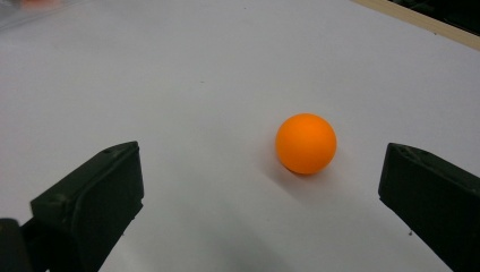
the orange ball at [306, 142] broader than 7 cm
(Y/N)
N
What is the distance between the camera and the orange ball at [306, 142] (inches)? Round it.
6
